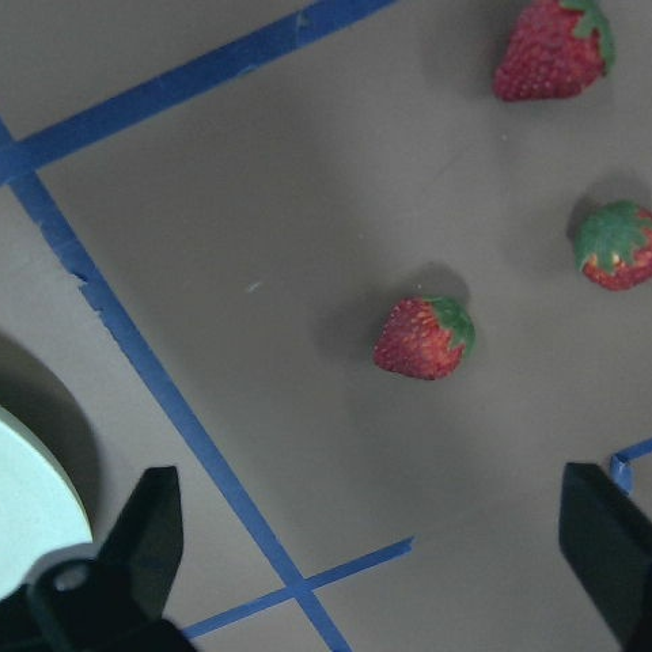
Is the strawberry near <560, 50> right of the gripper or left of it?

Right.

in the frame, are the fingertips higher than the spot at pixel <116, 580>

Yes.

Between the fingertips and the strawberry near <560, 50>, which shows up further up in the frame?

The strawberry near <560, 50>.

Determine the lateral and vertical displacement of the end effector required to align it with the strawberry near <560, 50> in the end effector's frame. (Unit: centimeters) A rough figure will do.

Right by 5 centimeters, up by 11 centimeters.

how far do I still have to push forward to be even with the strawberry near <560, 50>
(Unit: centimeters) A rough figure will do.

4 centimeters.

